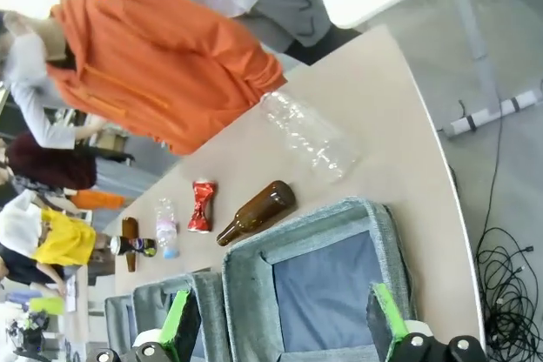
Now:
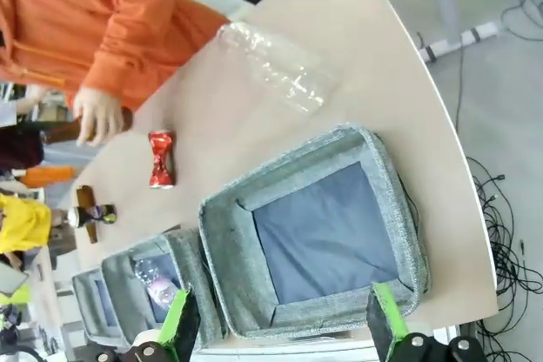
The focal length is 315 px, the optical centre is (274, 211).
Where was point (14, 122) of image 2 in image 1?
[71, 146]
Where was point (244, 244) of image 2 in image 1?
[262, 293]
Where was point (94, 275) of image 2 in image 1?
[126, 300]
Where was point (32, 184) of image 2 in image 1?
[81, 205]
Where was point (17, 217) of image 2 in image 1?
[62, 233]
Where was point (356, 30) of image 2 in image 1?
[379, 107]
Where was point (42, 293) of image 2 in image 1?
[74, 309]
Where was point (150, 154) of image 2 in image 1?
[192, 200]
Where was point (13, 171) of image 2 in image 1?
[65, 190]
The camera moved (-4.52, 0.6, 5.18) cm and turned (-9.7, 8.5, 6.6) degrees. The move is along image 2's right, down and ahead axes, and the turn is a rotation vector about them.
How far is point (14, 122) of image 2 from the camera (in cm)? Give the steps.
Match in image 1: (71, 146)
Lens distortion: too large to triangulate
Estimated depth ≈ 79.2 cm
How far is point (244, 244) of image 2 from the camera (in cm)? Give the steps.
Match in image 1: (262, 293)
Lens distortion: small
With the camera's turn undone = (262, 293) rotated by (9.7, -8.5, -6.6) degrees = (222, 242)
Disparity in x = 222 - 244 = -22 px
Pixels from centre = 222 - 274 = -52 px
Depth = (focal length * move right - pixels from centre * move ahead) / disparity = (315 * (-4.52) - (-52) * 5.18) / (-22) = (-1423.8 - (-269.36)) / (-22) = -1154.44 / (-22) = 52.5 cm
